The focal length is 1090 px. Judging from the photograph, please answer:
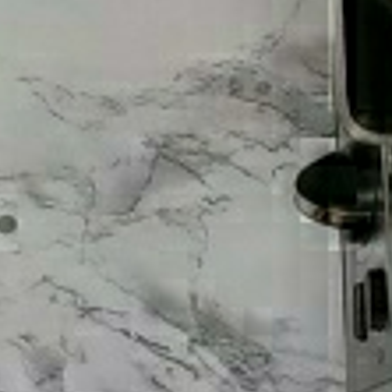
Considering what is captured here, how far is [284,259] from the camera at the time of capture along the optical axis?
1.113 ft

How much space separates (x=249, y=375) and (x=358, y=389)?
0.046 m

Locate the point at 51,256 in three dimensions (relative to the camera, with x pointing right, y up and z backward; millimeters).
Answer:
(-44, -18, -333)

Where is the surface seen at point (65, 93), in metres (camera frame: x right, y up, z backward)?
(-0.041, 0.032, -0.348)

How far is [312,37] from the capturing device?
0.362 m

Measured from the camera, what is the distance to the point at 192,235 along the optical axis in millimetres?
339

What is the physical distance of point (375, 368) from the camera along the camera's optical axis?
276 millimetres

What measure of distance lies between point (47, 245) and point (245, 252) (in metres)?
0.061

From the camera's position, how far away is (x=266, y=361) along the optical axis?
330mm

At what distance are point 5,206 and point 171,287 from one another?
0.056 m

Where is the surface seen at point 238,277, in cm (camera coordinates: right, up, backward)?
(1.3, -2.5, -33.6)

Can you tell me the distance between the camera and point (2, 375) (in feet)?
1.053

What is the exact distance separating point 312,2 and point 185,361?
129 millimetres

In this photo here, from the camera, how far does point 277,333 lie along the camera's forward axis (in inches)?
13.09

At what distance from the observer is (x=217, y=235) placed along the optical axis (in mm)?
340

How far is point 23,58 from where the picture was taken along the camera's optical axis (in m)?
0.350
